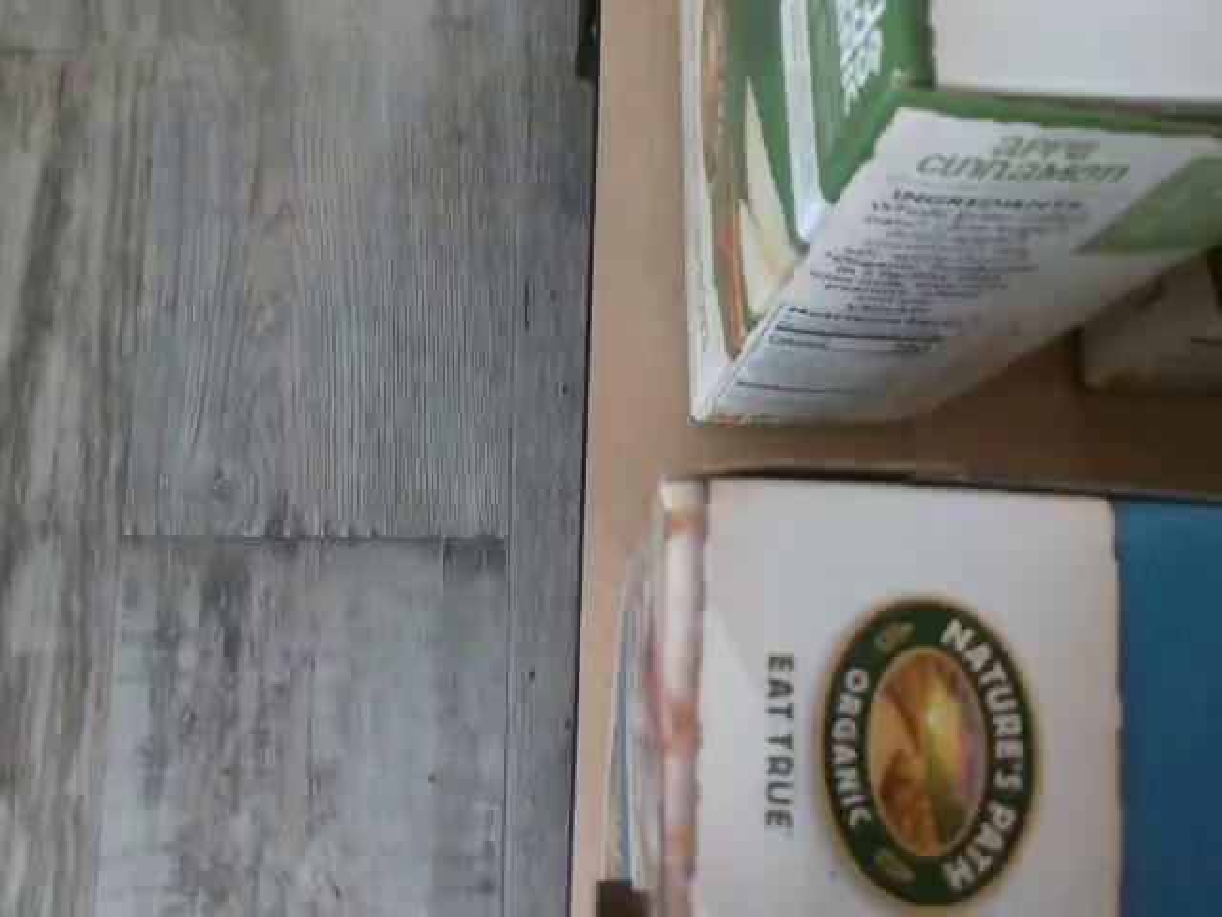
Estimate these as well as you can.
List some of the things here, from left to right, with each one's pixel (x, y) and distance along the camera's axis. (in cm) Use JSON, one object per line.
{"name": "green and white box", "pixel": [890, 205], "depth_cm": 15.4}
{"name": "green and white box", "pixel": [1167, 335], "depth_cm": 27.8}

